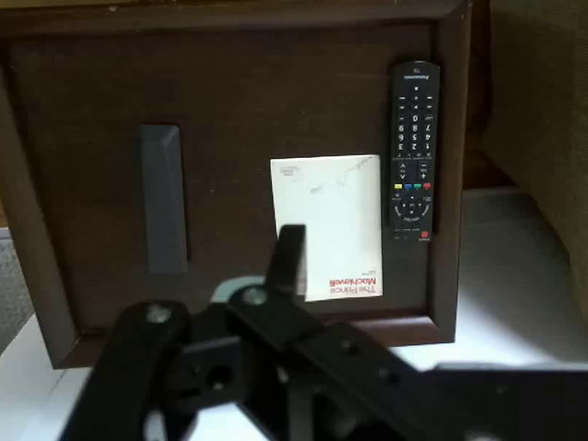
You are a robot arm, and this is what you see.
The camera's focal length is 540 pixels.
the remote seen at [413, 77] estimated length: 20.8 centimetres.
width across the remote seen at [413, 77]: 4.9 centimetres.
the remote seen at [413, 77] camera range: 56.1 centimetres.
